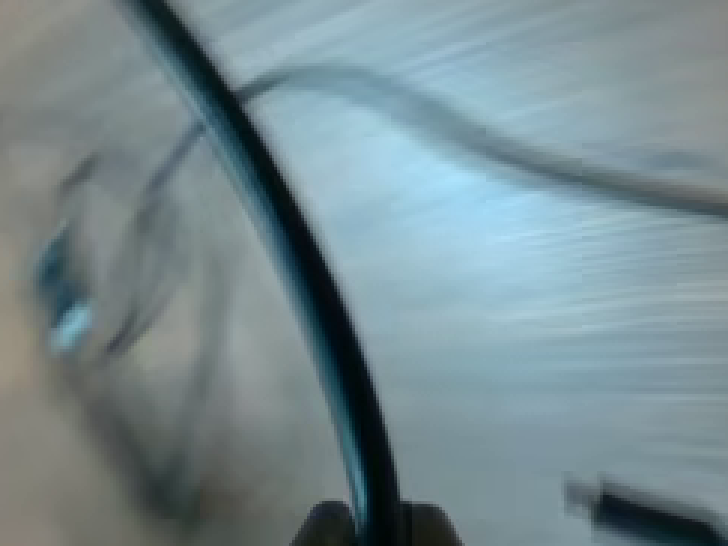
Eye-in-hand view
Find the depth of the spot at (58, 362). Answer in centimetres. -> 57.5 centimetres from the camera.
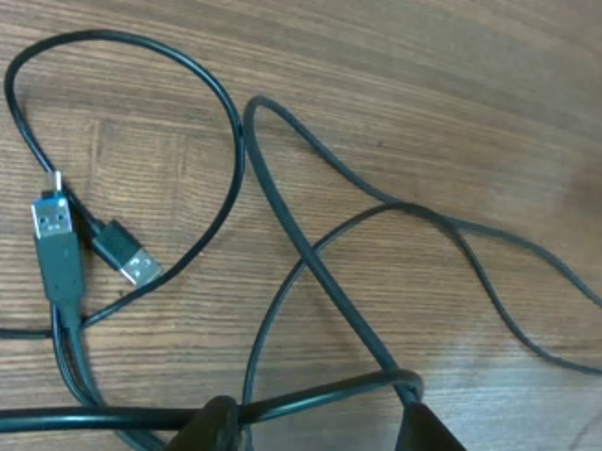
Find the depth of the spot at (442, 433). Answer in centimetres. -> 7.9 centimetres from the camera.
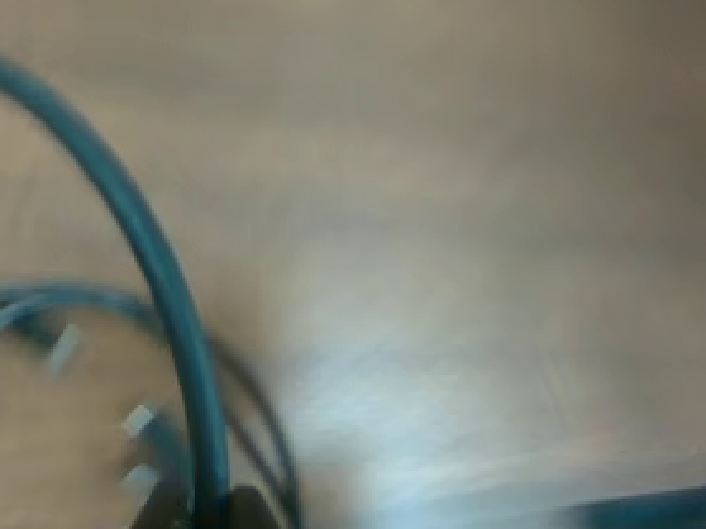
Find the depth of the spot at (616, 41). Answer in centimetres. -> 48.2 centimetres from the camera.
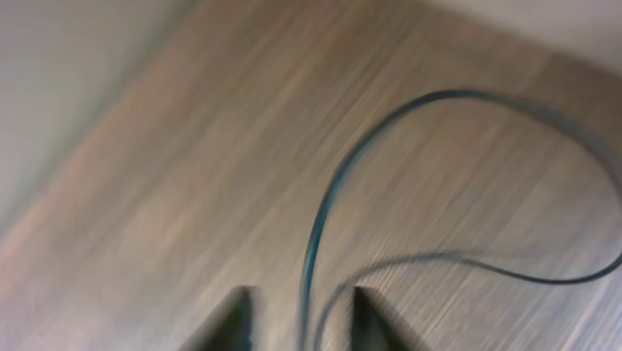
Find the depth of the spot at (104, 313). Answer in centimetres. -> 40.8 centimetres from the camera.
